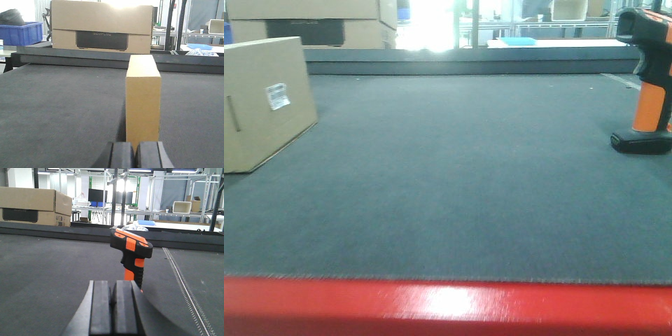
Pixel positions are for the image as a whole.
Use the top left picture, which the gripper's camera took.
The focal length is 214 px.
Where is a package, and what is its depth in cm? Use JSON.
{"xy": [143, 102], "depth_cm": 30.7}
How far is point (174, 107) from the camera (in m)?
0.600
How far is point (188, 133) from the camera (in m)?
0.458
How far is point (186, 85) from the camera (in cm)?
81.9
